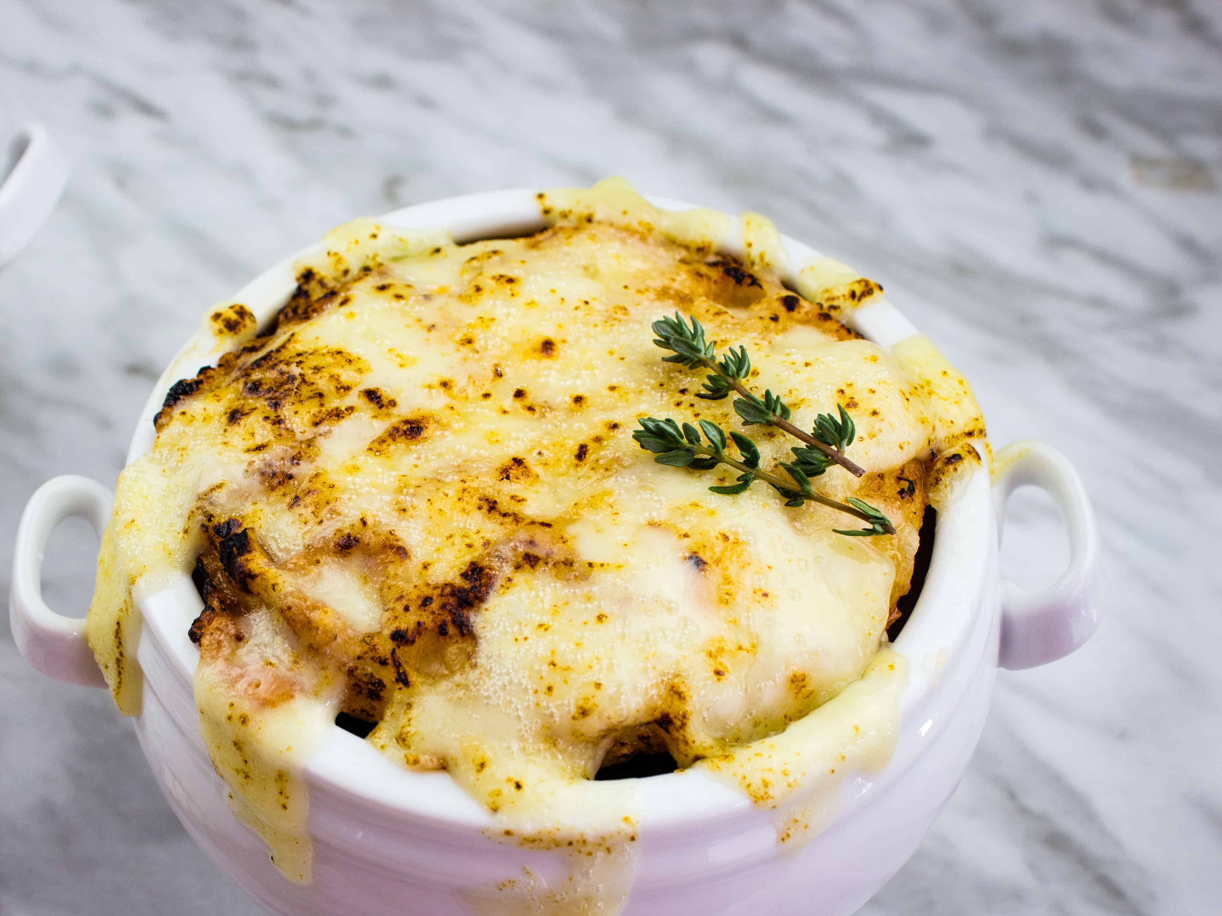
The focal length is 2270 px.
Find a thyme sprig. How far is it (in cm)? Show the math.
Location: (748, 467)
Opposite edges: (637, 423), (893, 523)
Size in pixels = √((893 - 637)² + (523 - 423)²) = 275 px
True size ≈ 3.5 cm
Distance = focal length · true size / size in pixels = 2270 · 3.5 / 275 = 28.9 cm
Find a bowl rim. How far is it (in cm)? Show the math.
Location: (656, 793)
Opposite edges: (126, 459), (984, 591)
Size in pixels = √((984 - 126)² + (591 - 459)²) = 868 px
True size ≈ 11.1 cm
Distance = focal length · true size / size in pixels = 2270 · 11.1 / 868 = 29.0 cm
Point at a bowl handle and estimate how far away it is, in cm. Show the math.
Location: (1074, 588)
Opposite edges: (1046, 446), (1049, 662)
Size in pixels = √((1049 - 1046)² + (662 - 446)²) = 216 px
True size ≈ 3.0 cm
Distance = focal length · true size / size in pixels = 2270 · 3.0 / 216 = 31.5 cm
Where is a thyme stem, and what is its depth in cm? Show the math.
Location: (735, 383)
Opposite edges: (655, 322), (860, 476)
Size in pixels = √((860 - 655)² + (476 - 322)²) = 256 px
True size ≈ 3.4 cm
Distance = focal length · true size / size in pixels = 2270 · 3.4 / 256 = 30.1 cm
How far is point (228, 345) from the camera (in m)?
0.331
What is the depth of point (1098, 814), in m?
0.379
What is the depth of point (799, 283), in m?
0.332
